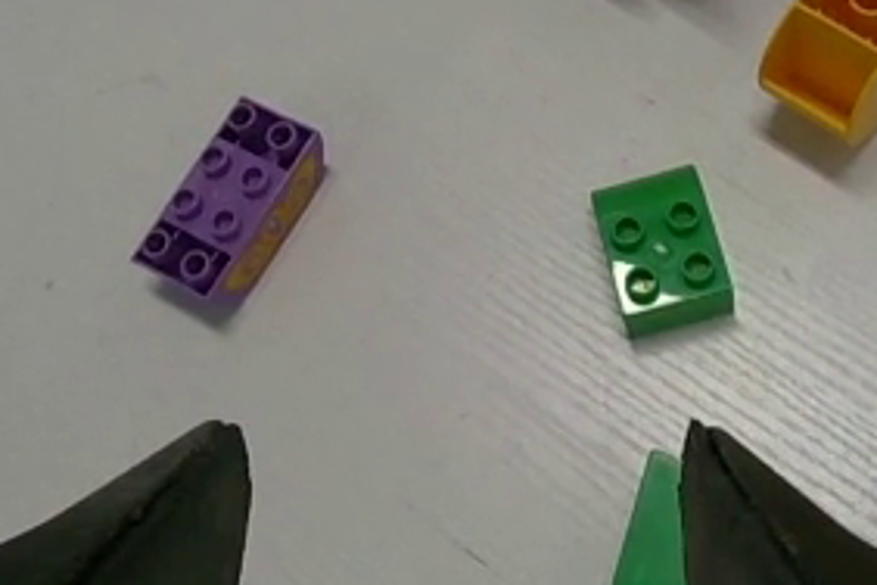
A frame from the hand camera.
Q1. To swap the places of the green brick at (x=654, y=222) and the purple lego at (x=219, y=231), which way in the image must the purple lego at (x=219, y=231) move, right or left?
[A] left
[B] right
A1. B

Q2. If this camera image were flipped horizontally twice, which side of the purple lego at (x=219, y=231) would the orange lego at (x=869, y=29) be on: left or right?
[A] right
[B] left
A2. A

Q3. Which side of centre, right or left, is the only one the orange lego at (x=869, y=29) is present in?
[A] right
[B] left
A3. A

